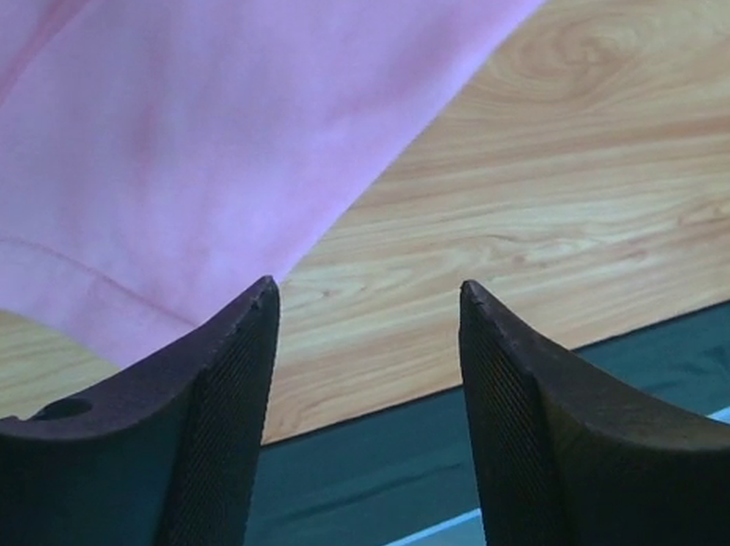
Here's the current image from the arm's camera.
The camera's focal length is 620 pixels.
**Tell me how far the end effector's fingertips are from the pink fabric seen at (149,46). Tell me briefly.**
8.4 cm in a straight line.

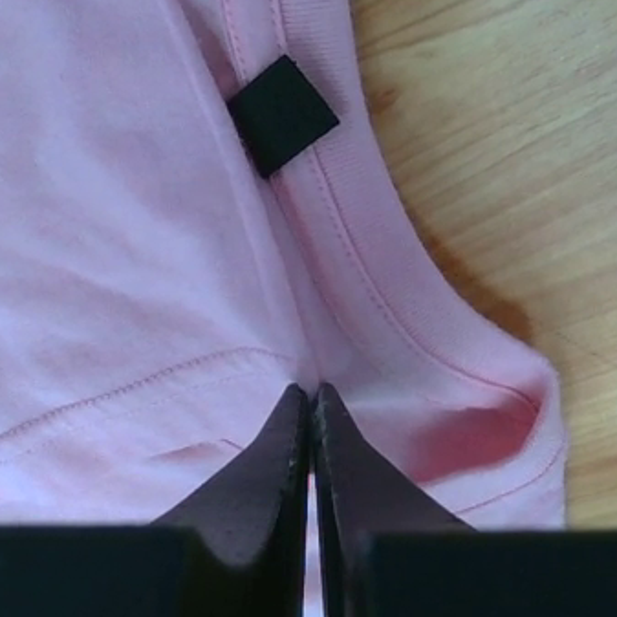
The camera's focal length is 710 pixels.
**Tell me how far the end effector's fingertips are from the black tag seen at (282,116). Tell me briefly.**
5.9 cm in a straight line.

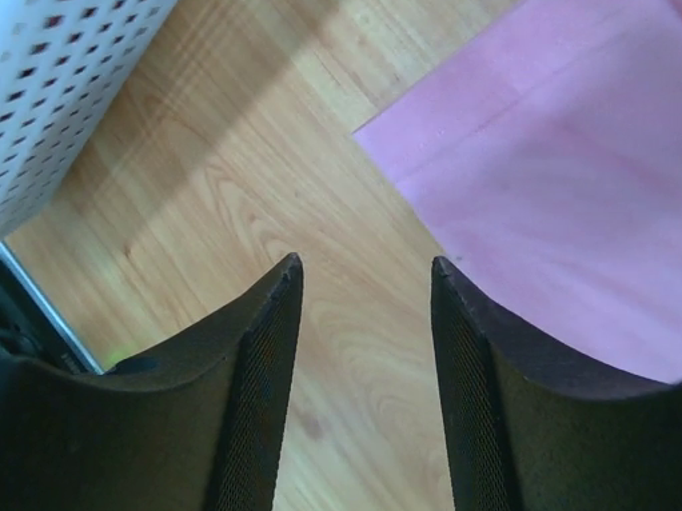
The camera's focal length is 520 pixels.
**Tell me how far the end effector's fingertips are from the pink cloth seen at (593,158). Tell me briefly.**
8.1 cm in a straight line.

